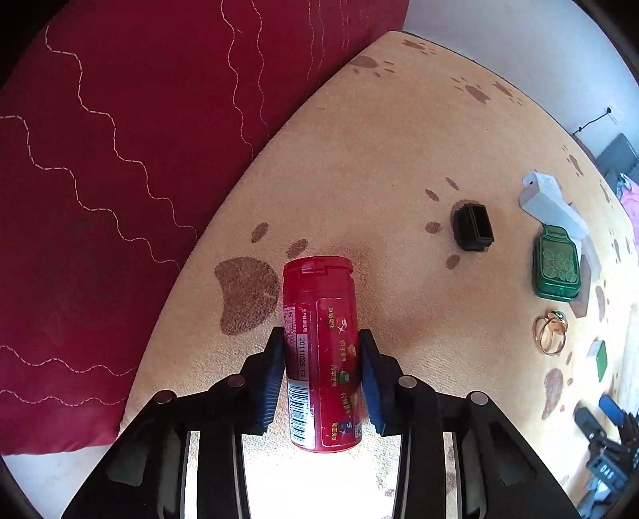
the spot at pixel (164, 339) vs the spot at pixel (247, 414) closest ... the spot at pixel (247, 414)
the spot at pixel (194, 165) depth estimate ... 11.7 cm
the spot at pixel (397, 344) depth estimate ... 13.0 cm
